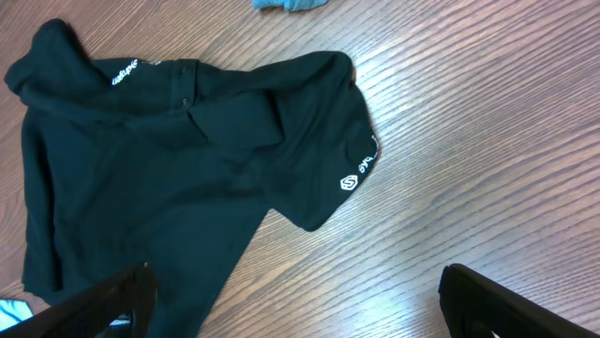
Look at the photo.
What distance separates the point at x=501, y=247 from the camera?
Approximately 30.6 centimetres.

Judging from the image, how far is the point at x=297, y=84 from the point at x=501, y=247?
Approximately 26.8 centimetres.

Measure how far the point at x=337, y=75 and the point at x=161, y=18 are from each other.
Approximately 25.1 centimetres.

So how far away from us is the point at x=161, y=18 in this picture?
Approximately 39.2 centimetres.

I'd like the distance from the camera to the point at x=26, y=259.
Approximately 48.7 centimetres.

